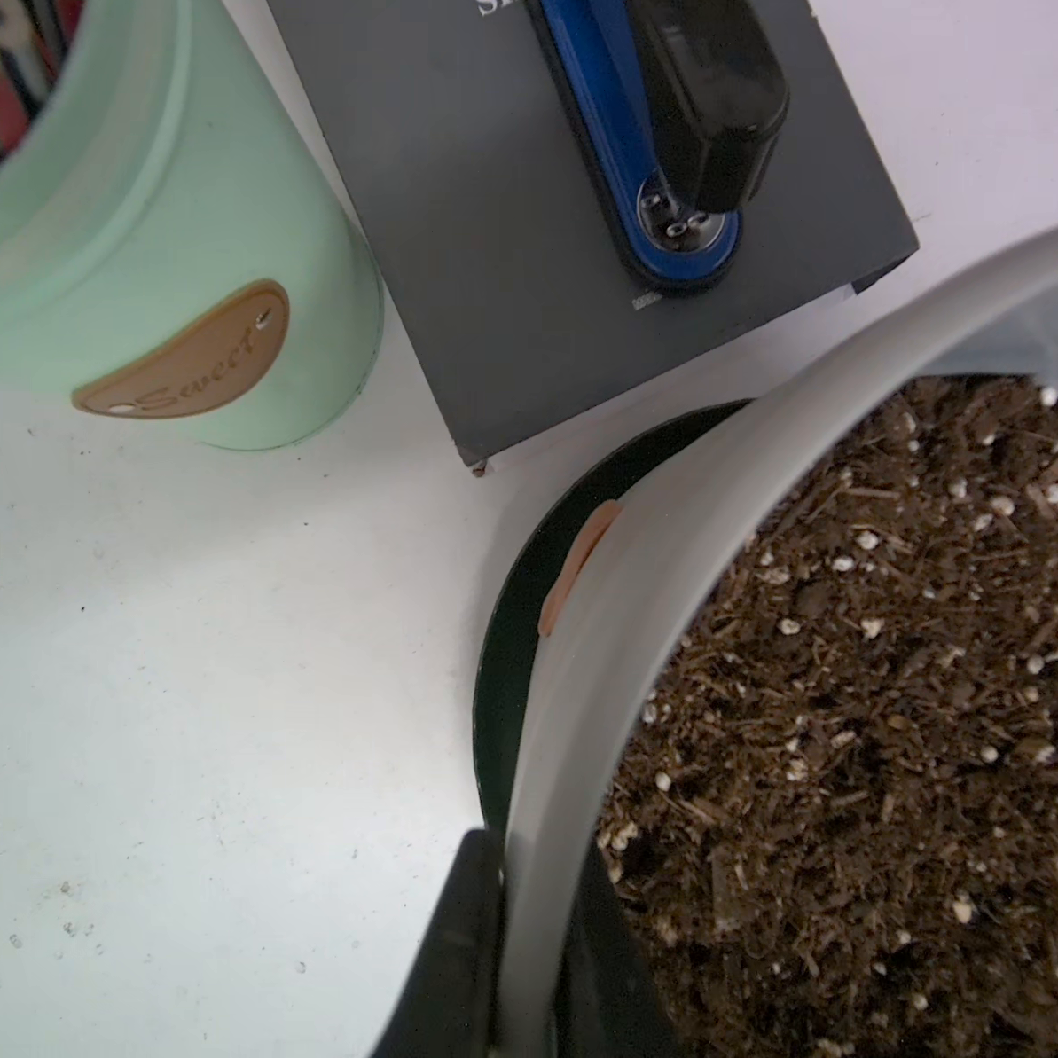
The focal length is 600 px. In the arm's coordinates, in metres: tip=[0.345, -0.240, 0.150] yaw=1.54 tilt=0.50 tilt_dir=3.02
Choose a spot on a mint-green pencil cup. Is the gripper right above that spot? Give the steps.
Mint-green pencil cup: at (148, 276)
Going straight down, the gripper lands at: (532, 858)
Error right in the picture ~ -0.074 m
Error up in the picture ~ 0.096 m
Picture right, in the arm's axes = (cos(yaw), sin(yaw)) = (cos(1.54), sin(1.54)) = (0.031, 1.000)
Picture up, in the arm's axes = (-sin(yaw), cos(yaw)) = (-1.000, 0.031)
Move = error right * picture right + error up * picture up = -0.074 * (0.031, 1.000) + 0.096 * (-1.000, 0.031) = (-0.098, -0.071) m
Goal = tip + move = (0.345, -0.240) + (-0.098, -0.071) = (0.247, -0.311) m
Distance to move = sqrt((-0.098)**2 + (-0.071)**2) = 0.121 m
Lined up (within 0.02 m)? 0.121 >= 0.02, so no
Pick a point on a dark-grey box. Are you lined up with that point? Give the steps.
Dark-grey box: at (538, 332)
Going straight down, the gripper lands at: (532, 858)
Error right in the picture ~ 0.007 m
Error up in the picture ~ 0.112 m
Picture right, in the arm's axes = (cos(yaw), sin(yaw)) = (cos(1.54), sin(1.54)) = (0.031, 1.000)
Picture up, in the arm's axes = (-sin(yaw), cos(yaw)) = (-1.000, 0.031)
Move = error right * picture right + error up * picture up = 0.007 * (0.031, 1.000) + 0.112 * (-1.000, 0.031) = (-0.112, 0.010) m
Goal = tip + move = (0.345, -0.240) + (-0.112, 0.010) = (0.233, -0.230) m
Distance to move = sqrt((-0.112)**2 + 0.010**2) = 0.112 m
Lined up (within 0.02 m)? 0.112 >= 0.02, so no
